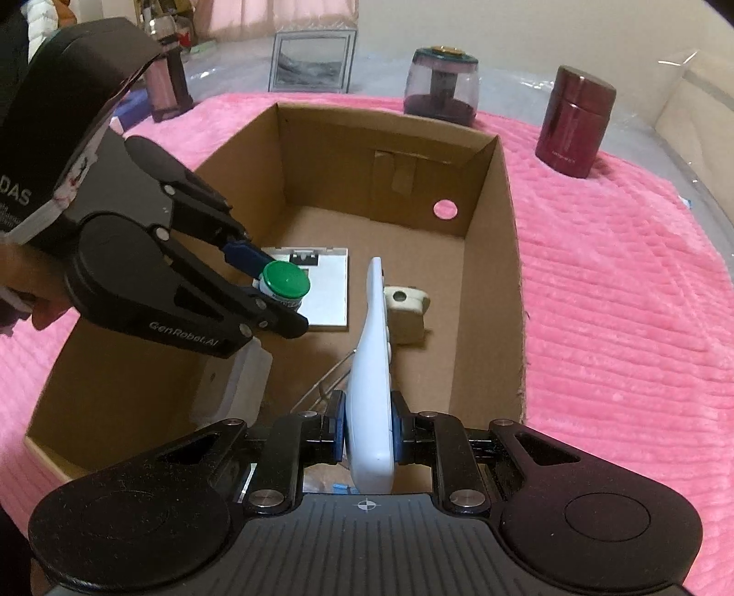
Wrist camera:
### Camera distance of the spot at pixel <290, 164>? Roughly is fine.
33 cm

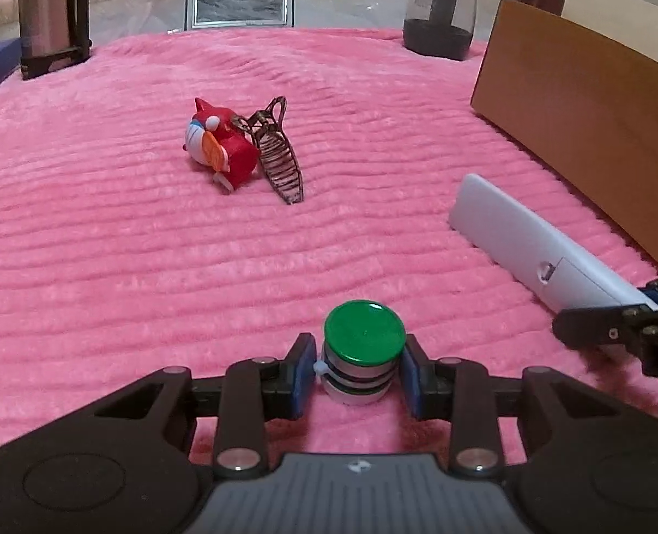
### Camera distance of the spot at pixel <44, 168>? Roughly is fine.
27 cm

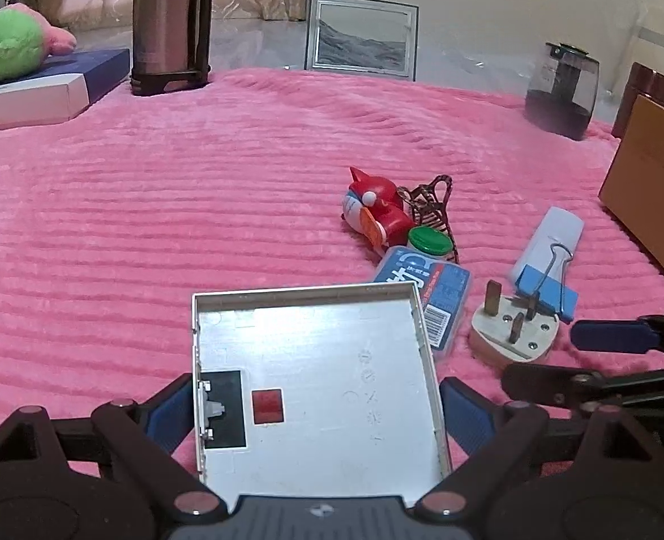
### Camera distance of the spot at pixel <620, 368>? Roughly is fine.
22 cm

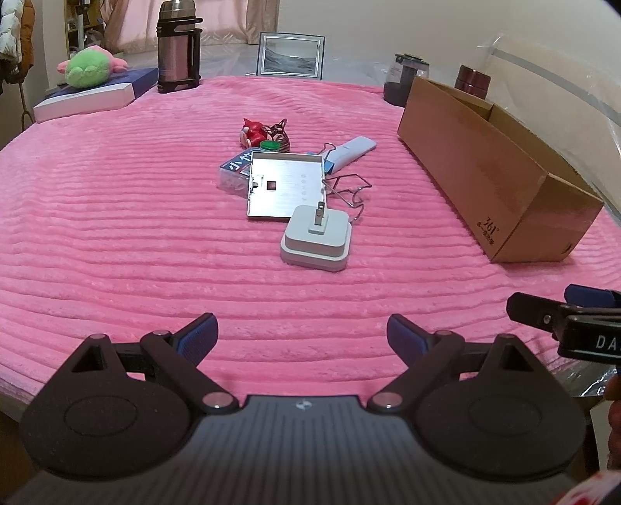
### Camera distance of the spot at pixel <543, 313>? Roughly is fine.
13 cm

